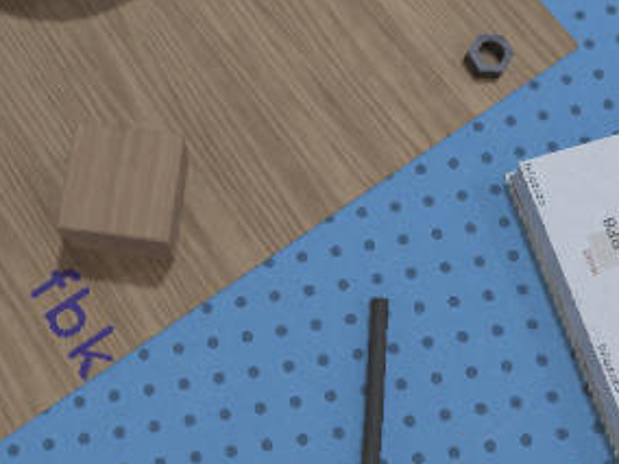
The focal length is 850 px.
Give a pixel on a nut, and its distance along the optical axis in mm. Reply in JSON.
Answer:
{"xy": [498, 49], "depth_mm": 354}

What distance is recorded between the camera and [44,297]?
1.051 feet

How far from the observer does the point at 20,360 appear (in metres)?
0.315

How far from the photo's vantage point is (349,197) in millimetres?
340

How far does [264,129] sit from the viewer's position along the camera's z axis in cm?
34.3

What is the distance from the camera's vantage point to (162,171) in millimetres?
294

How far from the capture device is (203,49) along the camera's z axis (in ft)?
1.139

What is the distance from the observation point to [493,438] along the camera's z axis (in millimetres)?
329

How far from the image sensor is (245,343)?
0.327 m
